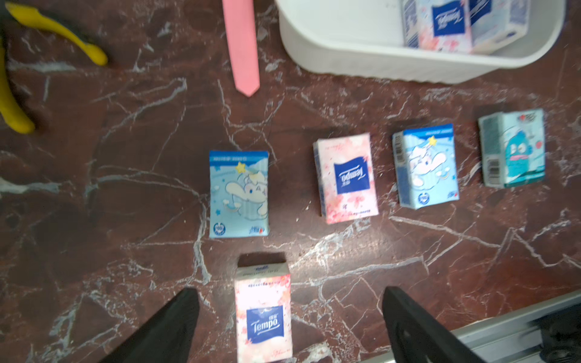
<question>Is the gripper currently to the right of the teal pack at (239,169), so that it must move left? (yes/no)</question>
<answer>Yes</answer>
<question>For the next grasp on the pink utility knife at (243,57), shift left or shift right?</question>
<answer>From what I can see, left.</answer>
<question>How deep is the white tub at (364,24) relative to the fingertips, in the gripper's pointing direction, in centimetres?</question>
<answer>19.8 centimetres along the approach axis.</answer>
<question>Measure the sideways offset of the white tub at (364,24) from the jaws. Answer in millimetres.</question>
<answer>78 millimetres right.</answer>
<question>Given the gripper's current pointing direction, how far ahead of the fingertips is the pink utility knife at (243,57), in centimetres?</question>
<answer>16.3 centimetres forward.</answer>
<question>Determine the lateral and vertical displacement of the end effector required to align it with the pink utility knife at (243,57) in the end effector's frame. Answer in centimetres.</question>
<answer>Go 4.5 centimetres left and 9.9 centimetres up.</answer>
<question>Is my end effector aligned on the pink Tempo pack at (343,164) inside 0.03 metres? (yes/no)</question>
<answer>No</answer>
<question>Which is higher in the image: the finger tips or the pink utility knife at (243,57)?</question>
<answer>The pink utility knife at (243,57) is higher in the image.</answer>
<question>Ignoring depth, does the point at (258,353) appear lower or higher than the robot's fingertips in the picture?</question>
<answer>The point at (258,353) is lower in the picture.</answer>
